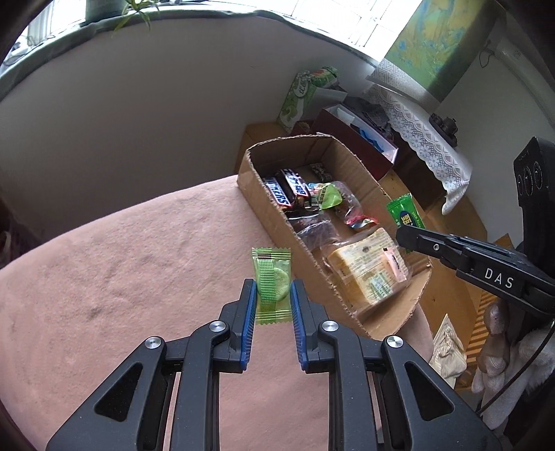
**Can you tell how far the green sachet at column 272, row 288 is from the camera? Reply in plain English.**
Relative to the camera, the green sachet at column 272, row 288 sits at a depth of 5 inches.

**How far away from the viewer does the spot at pixel column 372, row 89 sit? Reply in plain English.**
The depth at the spot at pixel column 372, row 89 is 34 inches.

**the depth at the spot at pixel column 267, row 356? Reply in plain English.**
The spot at pixel column 267, row 356 sits 8 inches from the camera.

**I want the one farther from the camera, the spot at pixel column 178, row 166 or the spot at pixel column 376, row 206. Reply in plain English.**
Of the two, the spot at pixel column 178, row 166 and the spot at pixel column 376, row 206, the farther is the spot at pixel column 178, row 166.

**What's the camera's distance to the spot at pixel column 119, row 229? Reply in plain English.**
The distance between the camera and the spot at pixel column 119, row 229 comes out to 8 inches.

